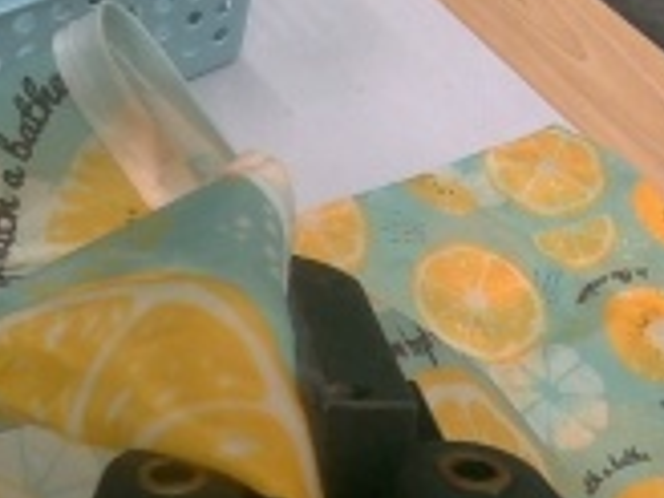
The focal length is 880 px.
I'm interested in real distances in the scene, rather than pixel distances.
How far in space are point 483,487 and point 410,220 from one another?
29.4 cm

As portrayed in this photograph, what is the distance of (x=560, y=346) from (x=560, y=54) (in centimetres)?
18.9

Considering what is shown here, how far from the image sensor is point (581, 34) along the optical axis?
19.04 inches

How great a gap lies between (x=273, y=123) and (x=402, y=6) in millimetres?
105

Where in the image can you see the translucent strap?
(143, 103)

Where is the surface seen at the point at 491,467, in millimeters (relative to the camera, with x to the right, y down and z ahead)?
(13, 18, 75)

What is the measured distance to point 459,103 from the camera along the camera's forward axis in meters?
0.415

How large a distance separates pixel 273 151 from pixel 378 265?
2.83 inches

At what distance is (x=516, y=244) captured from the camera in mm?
365

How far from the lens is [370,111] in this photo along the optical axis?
1.320 ft

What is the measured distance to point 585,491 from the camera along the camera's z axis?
1.016 ft

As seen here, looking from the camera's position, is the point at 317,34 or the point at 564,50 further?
the point at 564,50

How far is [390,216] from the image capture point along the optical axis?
36.4 centimetres

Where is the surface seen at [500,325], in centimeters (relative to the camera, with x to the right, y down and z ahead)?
(6.1, 2.9, 34.3)

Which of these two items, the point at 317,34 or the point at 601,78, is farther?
the point at 601,78

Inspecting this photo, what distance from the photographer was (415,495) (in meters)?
0.071

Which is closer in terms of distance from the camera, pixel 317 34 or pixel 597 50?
pixel 317 34

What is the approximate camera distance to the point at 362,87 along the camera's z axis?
0.410 metres
